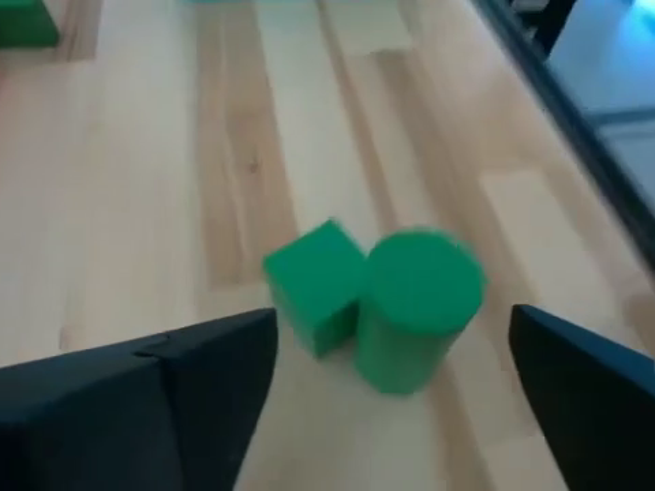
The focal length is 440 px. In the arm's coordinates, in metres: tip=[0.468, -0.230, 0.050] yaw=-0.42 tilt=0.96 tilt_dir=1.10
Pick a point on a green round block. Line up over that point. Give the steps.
Green round block: at (425, 274)
Where the gripper would land: (393, 326)
Error right in the picture: about 0.007 m
Error up in the picture: about 0.009 m
Picture right, in the arm's axes = (cos(yaw), sin(yaw)) = (cos(-0.42), sin(-0.42)) = (0.913, -0.408)
Picture up, in the arm's axes = (-sin(yaw), cos(yaw)) = (0.408, 0.913)
Move = error right * picture right + error up * picture up = 0.007 * (0.913, -0.408) + 0.009 * (0.408, 0.913) = (0.010, 0.005) m
New position = tip + move = (0.468, -0.230) + (0.010, 0.005) = (0.478, -0.225) m
Length of the move = sqrt(0.010^2 + 0.005^2) = 0.011 m
Lined up before the move (within 0.02 m)? 0.011 < 0.02, so yes
